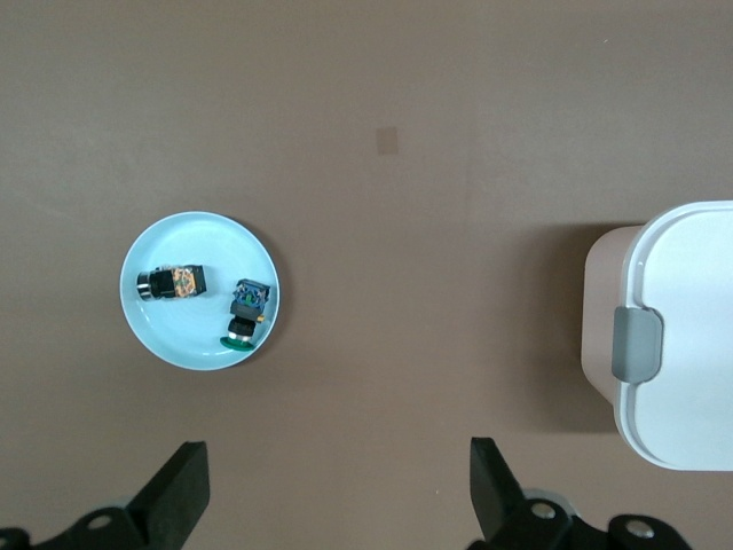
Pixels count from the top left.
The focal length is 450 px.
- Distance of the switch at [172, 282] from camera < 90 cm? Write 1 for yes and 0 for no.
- 1
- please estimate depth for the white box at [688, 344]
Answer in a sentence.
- It's 37.1 cm away.
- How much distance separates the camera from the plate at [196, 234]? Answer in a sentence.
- The plate at [196, 234] sits about 51.5 cm away.
